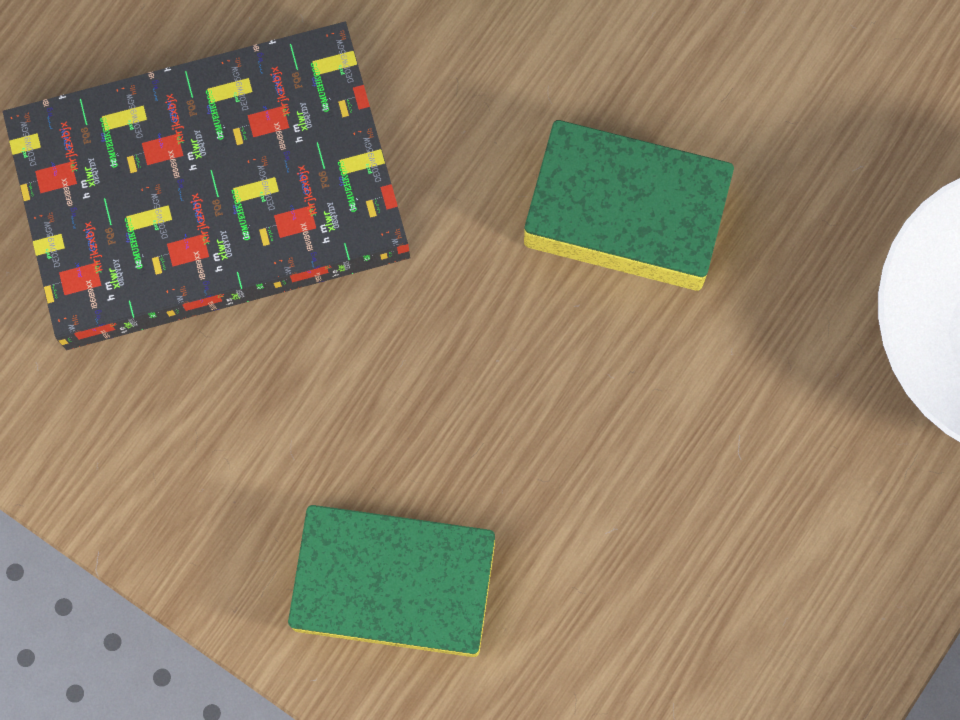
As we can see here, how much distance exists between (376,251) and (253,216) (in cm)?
7.6

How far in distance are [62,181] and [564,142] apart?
0.983ft

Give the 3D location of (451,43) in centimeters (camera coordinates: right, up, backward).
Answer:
(-1.8, 19.7, -123.0)

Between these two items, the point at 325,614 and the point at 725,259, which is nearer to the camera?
the point at 325,614

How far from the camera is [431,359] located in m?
1.18

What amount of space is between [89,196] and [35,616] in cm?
83.4

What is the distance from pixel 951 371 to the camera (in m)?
1.17

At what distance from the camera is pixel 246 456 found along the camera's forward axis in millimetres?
1170

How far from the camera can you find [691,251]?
3.806 feet

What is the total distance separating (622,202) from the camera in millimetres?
1167

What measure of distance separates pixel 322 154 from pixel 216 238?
0.08 metres

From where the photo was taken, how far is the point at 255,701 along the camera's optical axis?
1890 mm

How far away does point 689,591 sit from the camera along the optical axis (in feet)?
3.77

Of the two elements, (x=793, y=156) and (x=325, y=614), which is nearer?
(x=325, y=614)

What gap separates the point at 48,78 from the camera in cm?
122.7

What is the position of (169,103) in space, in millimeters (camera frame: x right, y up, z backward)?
(-187, 154, -1190)
